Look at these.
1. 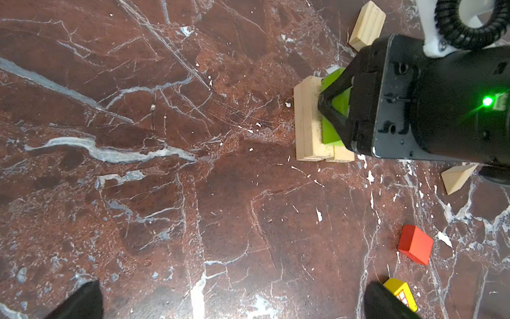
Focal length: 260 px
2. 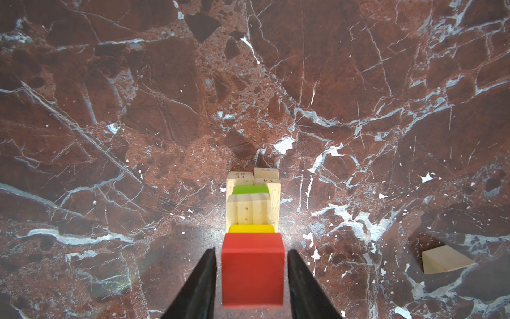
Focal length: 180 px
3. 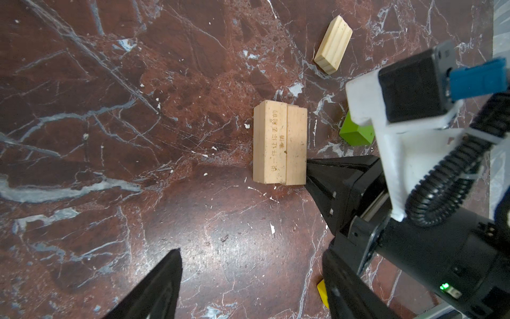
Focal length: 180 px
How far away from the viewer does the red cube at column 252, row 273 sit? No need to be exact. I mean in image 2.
About 8 centimeters from the camera.
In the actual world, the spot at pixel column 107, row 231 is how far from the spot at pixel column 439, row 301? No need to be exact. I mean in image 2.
It's about 40 centimeters.
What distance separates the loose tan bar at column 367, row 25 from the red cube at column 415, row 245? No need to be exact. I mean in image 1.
Somewhere around 25 centimeters.
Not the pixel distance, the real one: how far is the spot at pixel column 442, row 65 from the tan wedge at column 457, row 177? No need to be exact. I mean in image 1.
Around 26 centimeters.
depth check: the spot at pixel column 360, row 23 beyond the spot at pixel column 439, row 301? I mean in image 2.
no
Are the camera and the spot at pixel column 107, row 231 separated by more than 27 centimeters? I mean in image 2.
no
